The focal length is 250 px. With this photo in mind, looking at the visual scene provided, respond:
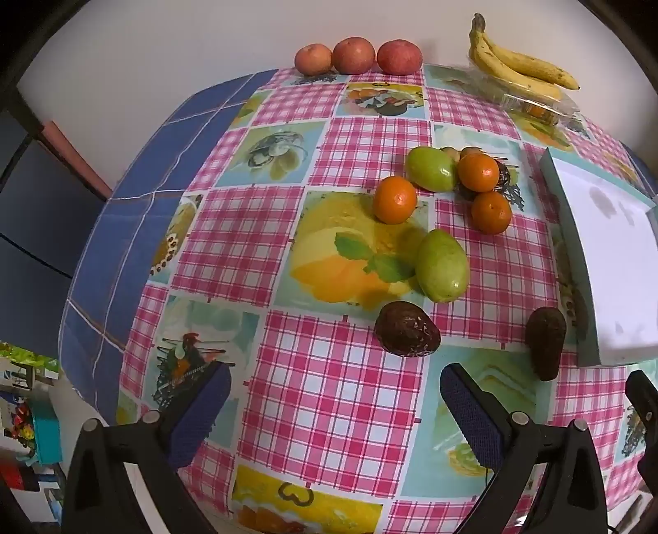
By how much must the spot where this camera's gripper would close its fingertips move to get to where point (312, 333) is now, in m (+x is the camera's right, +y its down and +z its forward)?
(-0.015, -0.002, 0.055)

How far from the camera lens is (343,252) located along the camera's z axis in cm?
20.5

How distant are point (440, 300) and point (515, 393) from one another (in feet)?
0.323

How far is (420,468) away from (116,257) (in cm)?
43.7

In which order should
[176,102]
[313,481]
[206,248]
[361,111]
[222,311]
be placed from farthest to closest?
1. [176,102]
2. [361,111]
3. [206,248]
4. [222,311]
5. [313,481]

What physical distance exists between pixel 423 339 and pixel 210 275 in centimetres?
19.2

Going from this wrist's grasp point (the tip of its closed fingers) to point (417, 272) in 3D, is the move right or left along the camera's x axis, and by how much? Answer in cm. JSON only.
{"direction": "right", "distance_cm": 5.8}

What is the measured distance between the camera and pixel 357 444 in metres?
0.151

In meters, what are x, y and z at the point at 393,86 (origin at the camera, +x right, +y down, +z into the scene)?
(0.093, -0.314, 0.288)

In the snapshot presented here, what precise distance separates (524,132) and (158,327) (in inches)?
19.74

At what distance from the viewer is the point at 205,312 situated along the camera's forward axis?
0.681 feet

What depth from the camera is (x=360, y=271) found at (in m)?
0.197

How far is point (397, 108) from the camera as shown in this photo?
0.853 ft

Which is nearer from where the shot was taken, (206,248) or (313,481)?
(313,481)

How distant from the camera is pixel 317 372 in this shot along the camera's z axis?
17.5 cm

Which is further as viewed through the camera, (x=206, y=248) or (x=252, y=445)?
(x=206, y=248)

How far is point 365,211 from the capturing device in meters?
0.215

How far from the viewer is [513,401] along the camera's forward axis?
140 mm

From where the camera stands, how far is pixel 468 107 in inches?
9.72

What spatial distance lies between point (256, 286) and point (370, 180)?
146mm

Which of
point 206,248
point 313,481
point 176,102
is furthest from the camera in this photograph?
point 176,102

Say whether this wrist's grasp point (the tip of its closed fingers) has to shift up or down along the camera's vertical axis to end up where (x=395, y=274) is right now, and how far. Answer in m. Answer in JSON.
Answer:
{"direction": "up", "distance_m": 0.046}

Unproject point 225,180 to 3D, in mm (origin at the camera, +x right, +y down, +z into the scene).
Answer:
(-131, -132, 265)

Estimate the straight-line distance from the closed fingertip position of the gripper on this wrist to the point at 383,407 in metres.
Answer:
0.065

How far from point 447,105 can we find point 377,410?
0.370 m

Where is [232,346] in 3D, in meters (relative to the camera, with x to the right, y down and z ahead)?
(-0.082, 0.047, 0.192)

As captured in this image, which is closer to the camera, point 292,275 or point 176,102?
point 292,275
